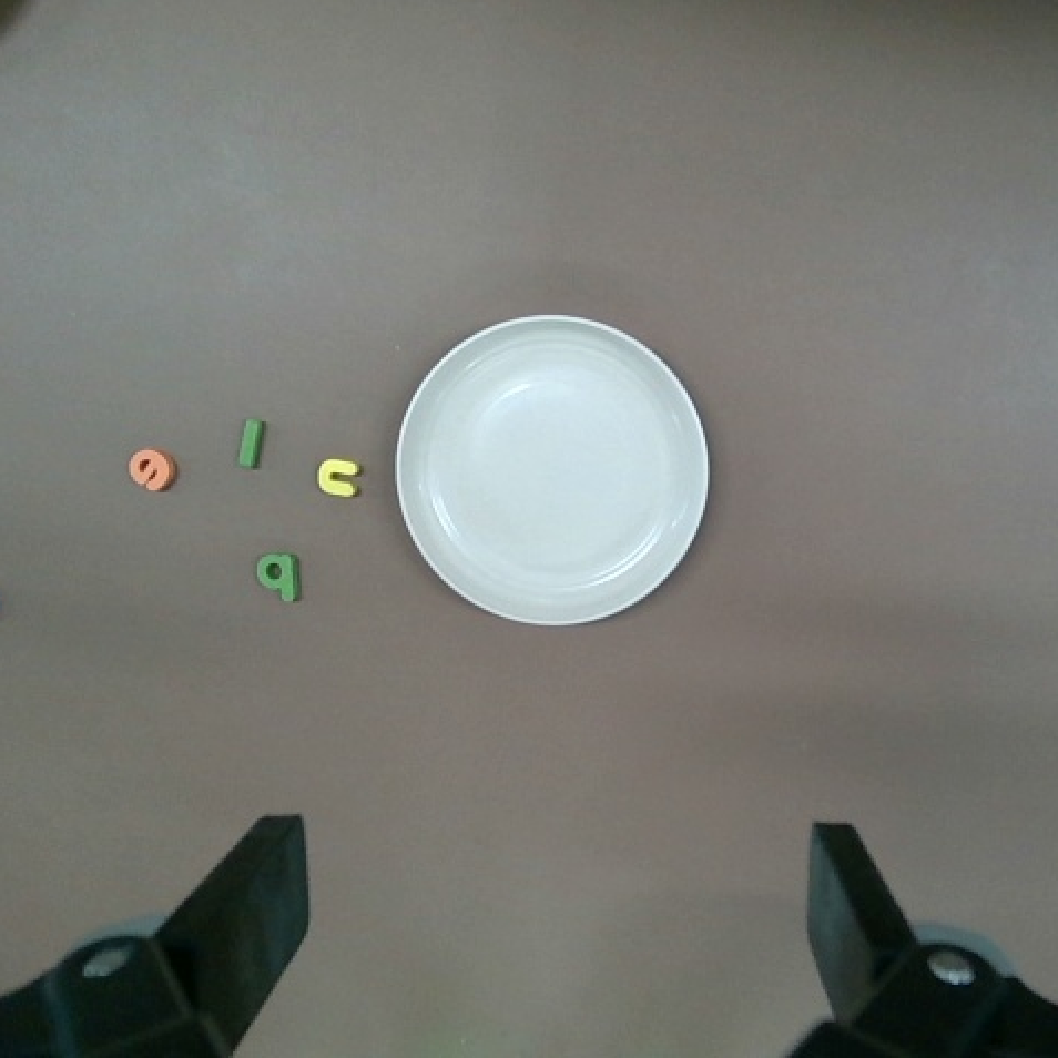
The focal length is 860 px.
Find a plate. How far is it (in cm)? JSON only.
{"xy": [551, 460], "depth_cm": 56.4}
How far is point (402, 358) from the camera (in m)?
0.56
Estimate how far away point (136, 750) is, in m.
0.60
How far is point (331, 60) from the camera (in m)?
0.52
